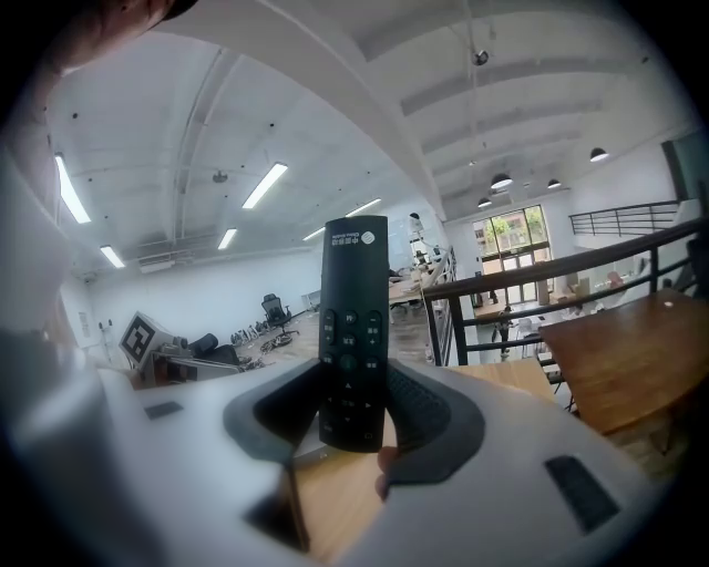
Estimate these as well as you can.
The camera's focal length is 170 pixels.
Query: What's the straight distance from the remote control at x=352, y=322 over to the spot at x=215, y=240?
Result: That's roughly 6.17m.
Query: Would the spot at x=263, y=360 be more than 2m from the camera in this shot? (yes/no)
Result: yes
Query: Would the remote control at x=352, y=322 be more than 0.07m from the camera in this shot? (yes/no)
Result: yes
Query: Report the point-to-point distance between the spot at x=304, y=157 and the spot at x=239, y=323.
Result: Straight line: 5.06m.
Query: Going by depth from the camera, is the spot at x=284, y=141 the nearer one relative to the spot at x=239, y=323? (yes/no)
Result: yes
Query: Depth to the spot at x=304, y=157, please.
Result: 2.86m or so.
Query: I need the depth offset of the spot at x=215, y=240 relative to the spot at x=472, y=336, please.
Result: Something like 2.59m.
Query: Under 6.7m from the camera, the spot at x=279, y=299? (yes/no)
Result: yes
